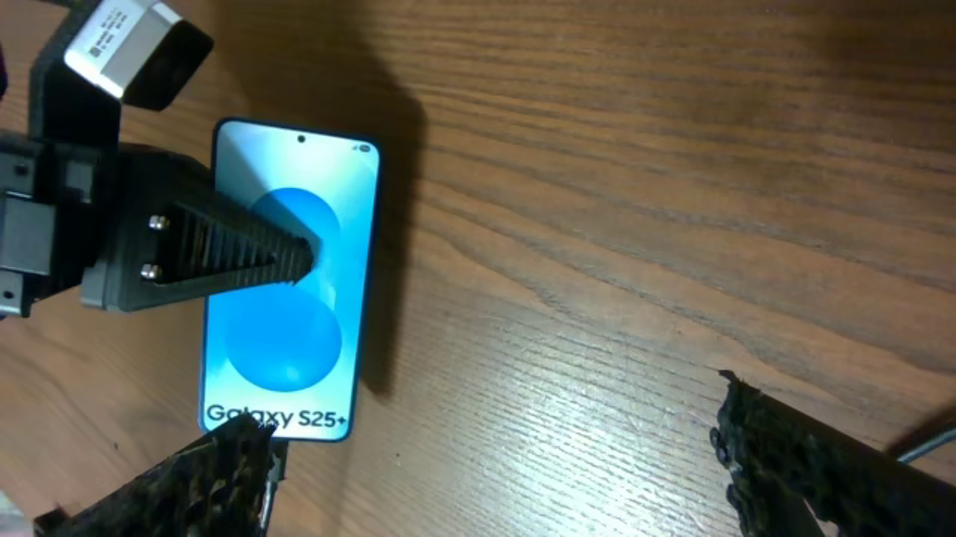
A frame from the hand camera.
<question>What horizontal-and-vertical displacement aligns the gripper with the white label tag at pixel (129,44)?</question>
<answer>left 12.8 cm and up 7.2 cm</answer>
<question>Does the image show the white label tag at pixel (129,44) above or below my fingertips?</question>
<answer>above</answer>
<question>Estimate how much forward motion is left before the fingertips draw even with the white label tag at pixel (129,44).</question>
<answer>12.3 cm</answer>
